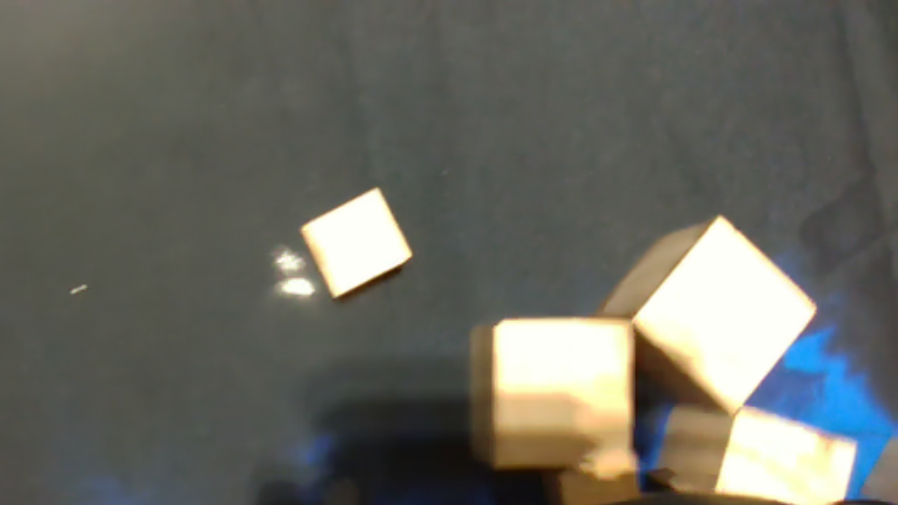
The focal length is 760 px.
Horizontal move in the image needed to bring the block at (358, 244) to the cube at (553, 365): right.
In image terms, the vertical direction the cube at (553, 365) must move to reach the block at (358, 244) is up.
